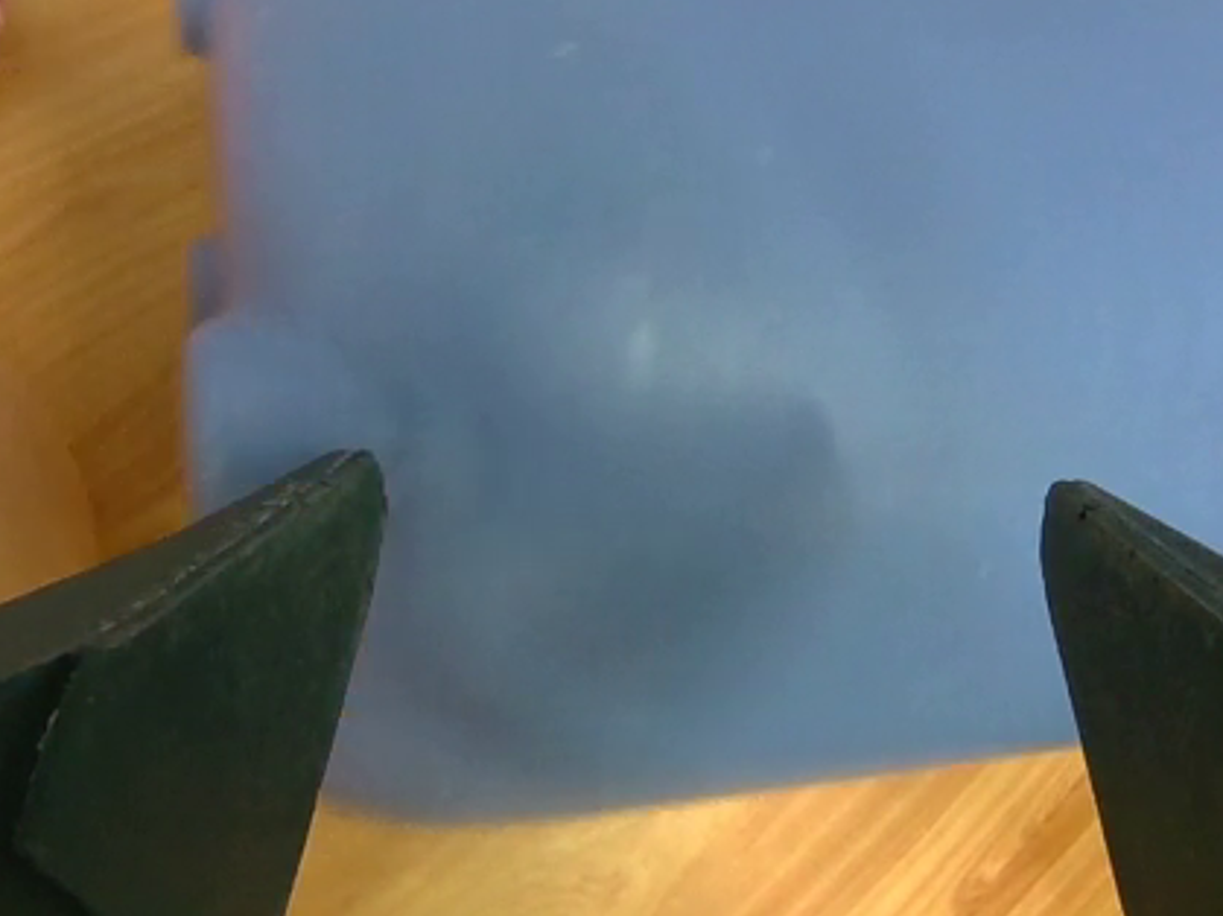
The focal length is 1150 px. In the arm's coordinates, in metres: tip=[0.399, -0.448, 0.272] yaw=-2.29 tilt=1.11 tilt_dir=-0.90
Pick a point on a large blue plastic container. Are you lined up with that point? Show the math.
Large blue plastic container: at (725, 229)
Where the gripper would land if it went straight down: (456, 544)
Offset right in the image ≈ 0.006 m
Offset up in the image ≈ 0.041 m
Image right, in the arm's axes = (cos(yaw), sin(yaw)) = (cos(-2.29), sin(-2.29)) = (-0.659, -0.752)
Image up, in the arm's axes = (-sin(yaw), cos(yaw)) = (0.752, -0.659)
Move = offset right × image right + offset up × image up = 0.006 × (-0.659, -0.752) + 0.041 × (0.752, -0.659) = (0.027, -0.032) m
Goal = tip + move = (0.399, -0.448) + (0.027, -0.032) = (0.426, -0.480) m
Length of the move = √(0.027² + (-0.032)²) = 0.042 m
Lined up (within 0.02 m)? 0.042 ≥ 0.02, so no
